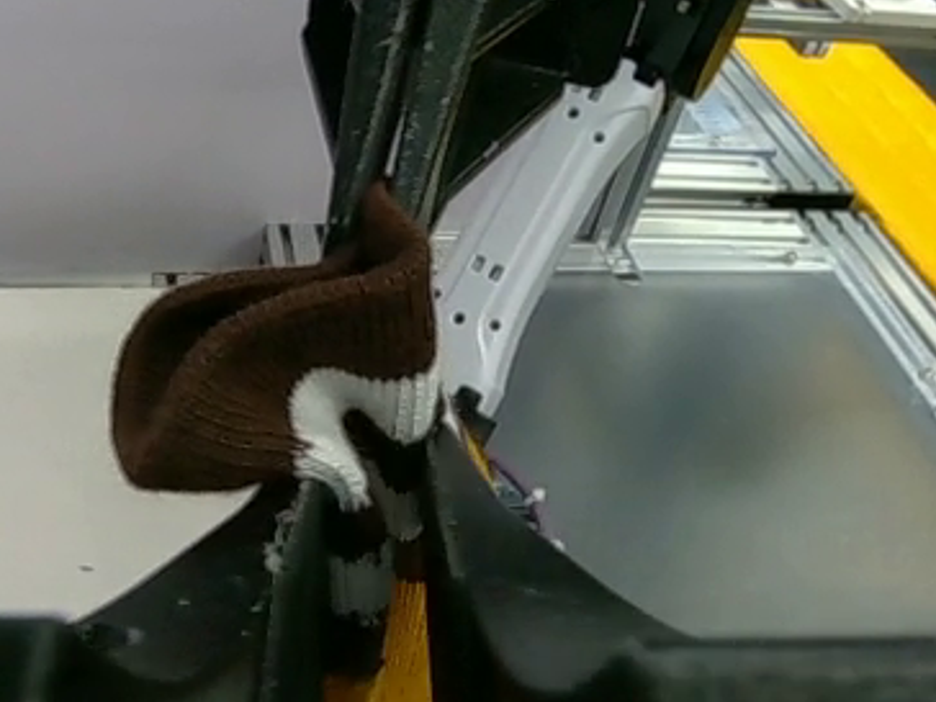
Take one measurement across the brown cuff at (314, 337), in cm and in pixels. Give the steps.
True size ≈ 4.5 cm
Endpoints: (113, 444), (427, 279)
Apparent size = √((427 − 113)² + (444 − 279)²) = 355 px
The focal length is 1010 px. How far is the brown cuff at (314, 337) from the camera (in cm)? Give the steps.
Distance from the camera = focal length × true size ÷ apparent size = 1010 × 4.5 ÷ 355 = 12.8 cm
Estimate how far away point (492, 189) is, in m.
0.509
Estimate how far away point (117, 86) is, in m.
0.708
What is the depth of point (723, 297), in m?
0.860
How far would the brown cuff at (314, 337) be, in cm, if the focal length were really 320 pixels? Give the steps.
Distance from the camera = focal length × true size ÷ apparent size = 320 × 4.5 ÷ 355 = 4.1 cm
